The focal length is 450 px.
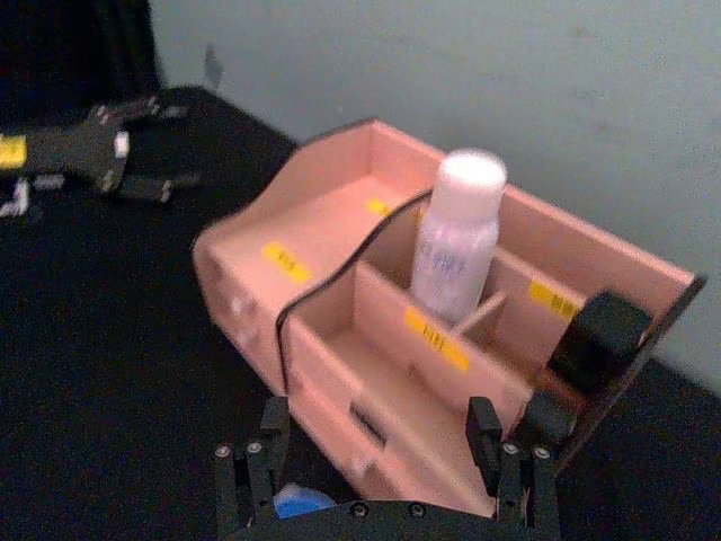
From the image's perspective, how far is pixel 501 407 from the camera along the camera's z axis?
0.797ft

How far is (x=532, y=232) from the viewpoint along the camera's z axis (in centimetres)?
31.3

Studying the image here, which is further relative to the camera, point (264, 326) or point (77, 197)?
point (77, 197)

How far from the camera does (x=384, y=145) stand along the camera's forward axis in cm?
39.4

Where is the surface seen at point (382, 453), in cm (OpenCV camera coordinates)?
(1.4, 10.4, 25.3)

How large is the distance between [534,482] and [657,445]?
26.4 centimetres

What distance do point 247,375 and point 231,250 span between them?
0.101m

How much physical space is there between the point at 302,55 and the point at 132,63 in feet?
1.709

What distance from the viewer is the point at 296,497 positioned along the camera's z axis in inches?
9.21

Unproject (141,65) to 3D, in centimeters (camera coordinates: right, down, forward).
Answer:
(-44.8, -42.4, 91.0)

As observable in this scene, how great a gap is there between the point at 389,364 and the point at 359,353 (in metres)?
0.023

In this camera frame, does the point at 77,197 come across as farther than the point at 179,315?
Yes

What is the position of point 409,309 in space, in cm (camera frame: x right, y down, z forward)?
(3.2, 2.3, 27.1)

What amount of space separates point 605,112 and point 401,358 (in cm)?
24.2

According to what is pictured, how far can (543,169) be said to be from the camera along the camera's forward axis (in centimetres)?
39.3

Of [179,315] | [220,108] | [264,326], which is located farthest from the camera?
[220,108]

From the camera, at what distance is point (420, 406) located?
0.950 feet

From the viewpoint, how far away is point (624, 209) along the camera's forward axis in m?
0.355

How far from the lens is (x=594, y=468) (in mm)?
305

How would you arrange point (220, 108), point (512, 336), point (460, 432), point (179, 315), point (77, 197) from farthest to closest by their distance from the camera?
1. point (220, 108)
2. point (77, 197)
3. point (179, 315)
4. point (512, 336)
5. point (460, 432)

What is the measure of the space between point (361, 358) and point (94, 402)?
205mm

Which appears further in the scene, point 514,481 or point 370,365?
point 370,365

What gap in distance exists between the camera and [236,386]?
34.7 cm
